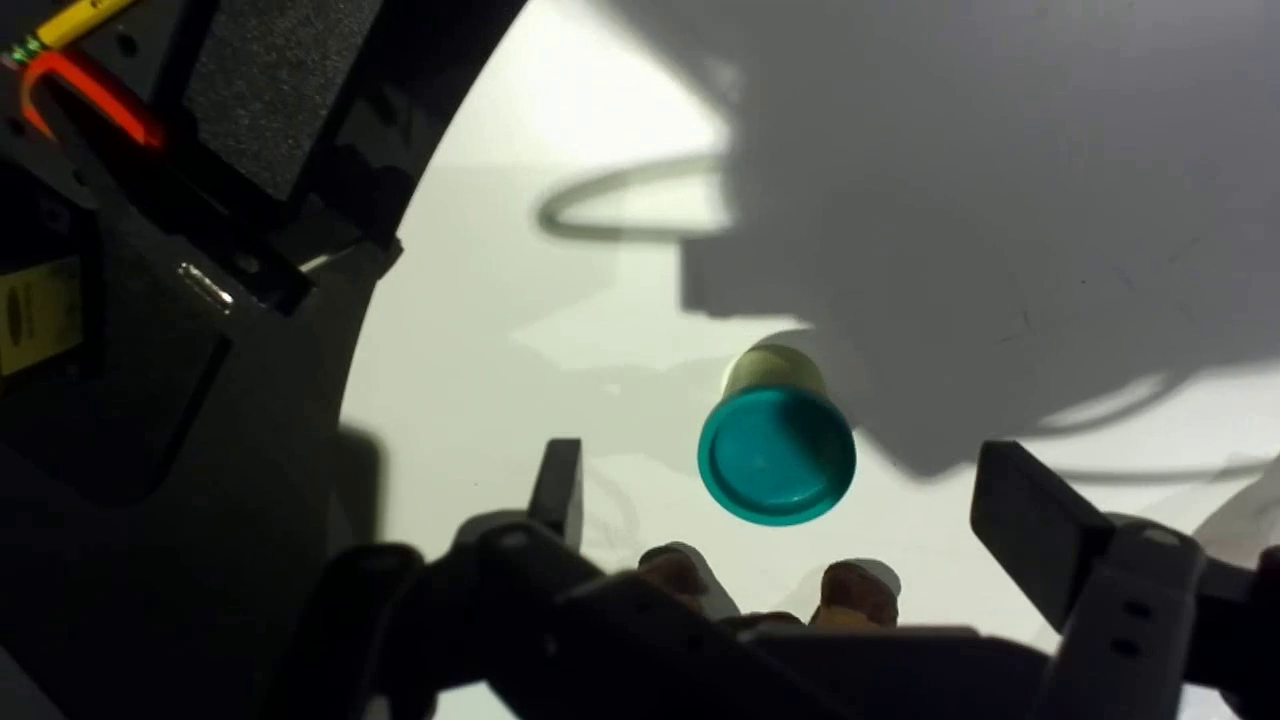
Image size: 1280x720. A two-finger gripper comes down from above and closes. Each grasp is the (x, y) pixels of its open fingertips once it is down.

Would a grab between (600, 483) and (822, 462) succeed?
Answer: No

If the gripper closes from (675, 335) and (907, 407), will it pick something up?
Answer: Yes

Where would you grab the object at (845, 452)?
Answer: [[675, 416], [881, 421]]

